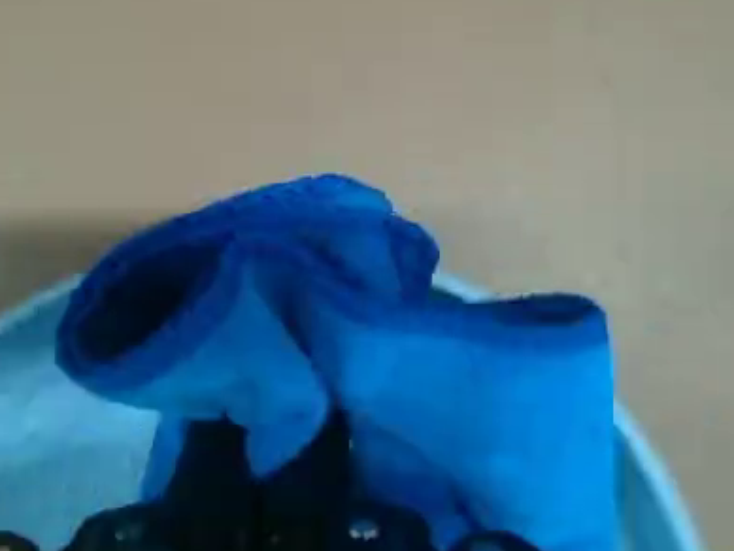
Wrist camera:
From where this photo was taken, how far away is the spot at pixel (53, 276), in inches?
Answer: About 7.0 inches.
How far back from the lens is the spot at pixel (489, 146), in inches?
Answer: About 7.4 inches.
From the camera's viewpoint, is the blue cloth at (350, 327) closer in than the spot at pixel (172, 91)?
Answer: Yes.
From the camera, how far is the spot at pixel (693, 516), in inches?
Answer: About 7.6 inches.
